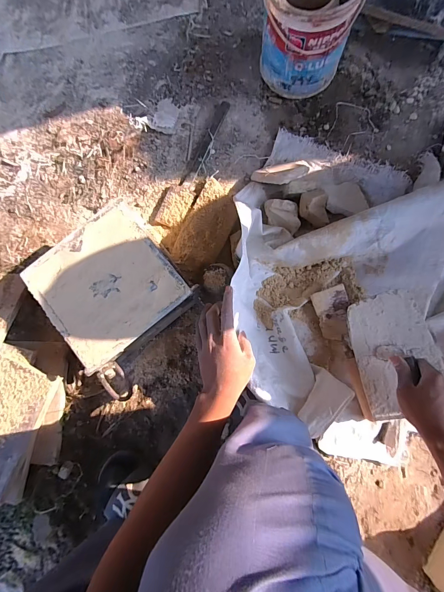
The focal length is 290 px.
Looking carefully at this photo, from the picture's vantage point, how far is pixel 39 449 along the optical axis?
1.929 ft

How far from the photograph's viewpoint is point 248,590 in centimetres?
13.1

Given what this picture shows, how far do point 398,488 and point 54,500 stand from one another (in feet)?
2.249

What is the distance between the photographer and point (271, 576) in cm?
13.9

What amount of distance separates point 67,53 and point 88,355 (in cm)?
78.3

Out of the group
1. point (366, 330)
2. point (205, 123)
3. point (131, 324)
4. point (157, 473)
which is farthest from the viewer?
point (205, 123)

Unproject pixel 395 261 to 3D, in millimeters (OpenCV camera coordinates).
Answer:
(350, -69, 575)

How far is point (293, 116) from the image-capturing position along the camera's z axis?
662mm

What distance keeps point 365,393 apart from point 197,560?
0.487 metres

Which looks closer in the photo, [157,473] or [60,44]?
[157,473]

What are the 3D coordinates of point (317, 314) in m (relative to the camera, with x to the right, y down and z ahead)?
(0.199, 0.038, 0.592)

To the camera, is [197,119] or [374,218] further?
[197,119]

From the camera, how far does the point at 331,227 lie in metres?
0.534

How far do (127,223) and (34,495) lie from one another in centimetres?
57.9

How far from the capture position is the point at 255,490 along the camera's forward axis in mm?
192

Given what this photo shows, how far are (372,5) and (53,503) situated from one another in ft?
4.032

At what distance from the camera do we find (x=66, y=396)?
2.013 feet

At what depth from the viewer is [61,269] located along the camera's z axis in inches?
20.41

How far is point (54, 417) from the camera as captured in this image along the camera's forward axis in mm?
599

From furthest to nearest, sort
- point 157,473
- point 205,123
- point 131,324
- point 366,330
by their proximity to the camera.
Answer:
1. point 205,123
2. point 366,330
3. point 131,324
4. point 157,473

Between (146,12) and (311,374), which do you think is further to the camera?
(146,12)

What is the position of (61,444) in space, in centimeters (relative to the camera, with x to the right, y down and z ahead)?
(-33.7, 31.3, 60.1)

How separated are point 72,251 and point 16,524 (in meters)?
0.577
